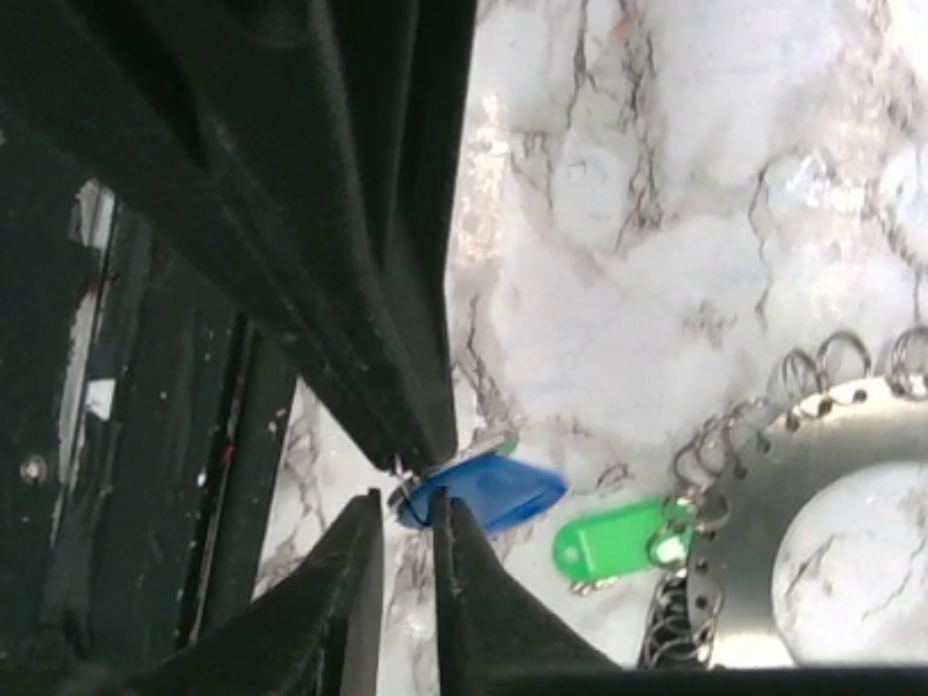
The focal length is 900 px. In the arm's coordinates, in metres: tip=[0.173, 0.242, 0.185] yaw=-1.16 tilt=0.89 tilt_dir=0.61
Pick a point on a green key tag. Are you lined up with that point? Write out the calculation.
Green key tag: at (609, 544)
Where the gripper would land if lowered vertically: (547, 452)
Gap right in the image ≈ 0.021 m
Gap up in the image ≈ -0.031 m
Image right, in the arm's axes = (cos(yaw), sin(yaw)) = (cos(-1.16), sin(-1.16)) = (0.399, -0.917)
Image up, in the arm's axes = (-sin(yaw), cos(yaw)) = (0.917, 0.399)
Move = gap right × image right + gap up × image up = 0.021 × (0.399, -0.917) + (-0.031) × (0.917, 0.399) = (-0.020, -0.032) m
New position = tip + move = (0.173, 0.242) + (-0.020, -0.032) = (0.153, 0.210) m
Length of the move = √((-0.020)² + (-0.032)²) = 0.038 m
Lined up (within 0.02 m)? 0.038 ≥ 0.02, so no
